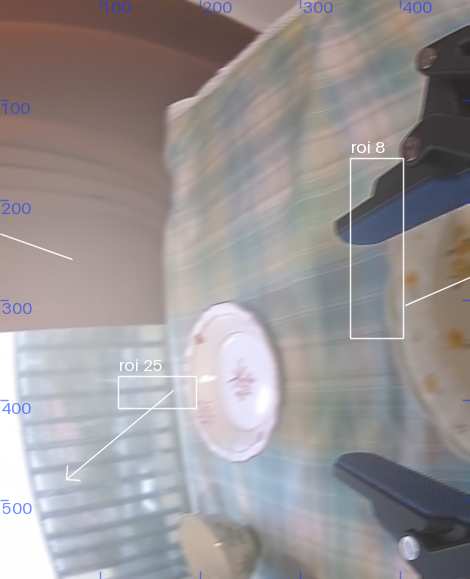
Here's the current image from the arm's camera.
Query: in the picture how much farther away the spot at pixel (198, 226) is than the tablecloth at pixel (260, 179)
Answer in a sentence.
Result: Behind the tablecloth at pixel (260, 179), at a greater camera distance, sits the spot at pixel (198, 226), by 0.102 m.
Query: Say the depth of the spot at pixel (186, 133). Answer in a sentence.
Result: The depth of the spot at pixel (186, 133) is 0.530 m.
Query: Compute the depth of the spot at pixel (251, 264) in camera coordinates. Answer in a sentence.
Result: From where the picture was taken, the spot at pixel (251, 264) is about 0.383 m away.
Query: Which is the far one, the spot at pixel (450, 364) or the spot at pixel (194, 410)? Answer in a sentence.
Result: Looking at the spot at pixel (450, 364) and the spot at pixel (194, 410), the one further back is the spot at pixel (194, 410).
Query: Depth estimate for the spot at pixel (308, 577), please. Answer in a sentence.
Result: Measured from the camera, the spot at pixel (308, 577) is 0.264 m away.
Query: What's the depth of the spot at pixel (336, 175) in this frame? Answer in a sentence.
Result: The camera is separated from the spot at pixel (336, 175) by 0.294 m.
